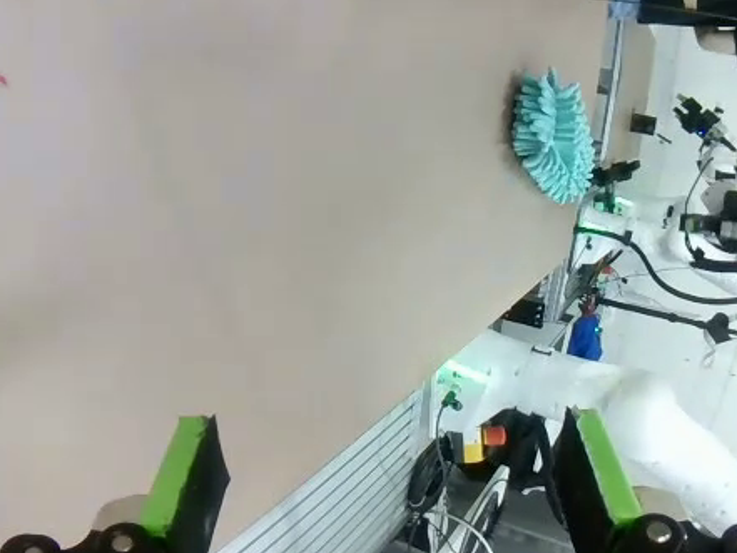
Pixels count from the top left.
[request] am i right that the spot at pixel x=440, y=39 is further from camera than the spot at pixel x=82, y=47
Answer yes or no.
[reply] Yes
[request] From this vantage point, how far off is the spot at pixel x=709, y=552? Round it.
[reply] 4 in
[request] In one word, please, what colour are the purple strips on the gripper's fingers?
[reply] Green
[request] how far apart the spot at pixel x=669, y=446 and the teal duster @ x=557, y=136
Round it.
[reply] 20 in
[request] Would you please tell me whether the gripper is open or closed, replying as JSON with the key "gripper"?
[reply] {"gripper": "open"}
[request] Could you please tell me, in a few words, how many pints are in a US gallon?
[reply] Eight US pints
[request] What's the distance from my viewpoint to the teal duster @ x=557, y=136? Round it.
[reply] 25 in
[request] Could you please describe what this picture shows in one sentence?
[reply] A robot gripper's two fingers are held above a plain beige surface with a fluffy teal item near its edge, and white robotic equipment and cables can be seen beyond it.
